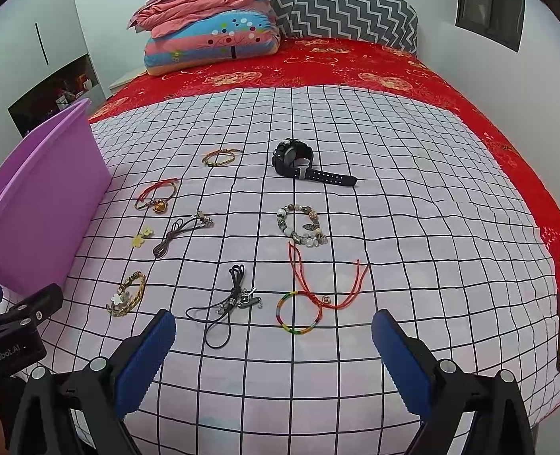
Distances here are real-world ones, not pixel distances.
The straight-line distance between the spot at [218, 409] and the spot at [456, 273] is 33.2 cm.
In the real scene, the spot at [105, 146] and the spot at [177, 241] are separated by 46.8 cm, point to point.
Comparing the spot at [105, 146] and the spot at [300, 404], the smaller distance from the camera belongs to the spot at [300, 404].
The 3D distance between the spot at [135, 246] and the spot at [300, 404] comes to 30.1 cm.
Comparing the spot at [135, 246] with the spot at [456, 273], the nearer to the camera is the spot at [456, 273].
The distance from the camera to the spot at [218, 409] is 18.5 cm.
The distance between the lens and the spot at [307, 52] is 102.0 cm.
